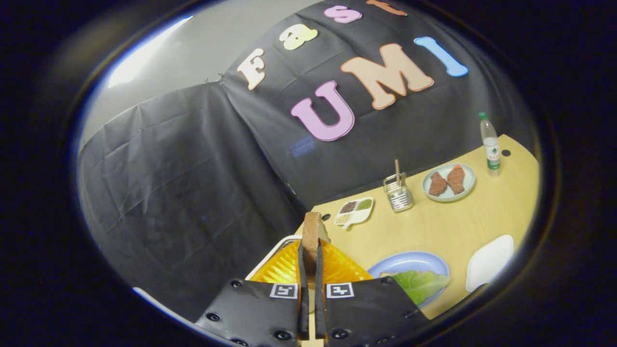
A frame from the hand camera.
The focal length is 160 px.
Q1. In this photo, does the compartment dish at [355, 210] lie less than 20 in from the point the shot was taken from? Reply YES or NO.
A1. NO

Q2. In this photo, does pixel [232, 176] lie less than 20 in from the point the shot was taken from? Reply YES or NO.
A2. NO

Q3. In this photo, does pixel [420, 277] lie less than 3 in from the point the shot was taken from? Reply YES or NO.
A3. NO

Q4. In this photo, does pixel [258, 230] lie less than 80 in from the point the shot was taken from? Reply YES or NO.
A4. YES

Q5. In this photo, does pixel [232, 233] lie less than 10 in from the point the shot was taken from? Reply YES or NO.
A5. NO

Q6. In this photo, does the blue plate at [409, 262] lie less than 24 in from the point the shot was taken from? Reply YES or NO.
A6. YES

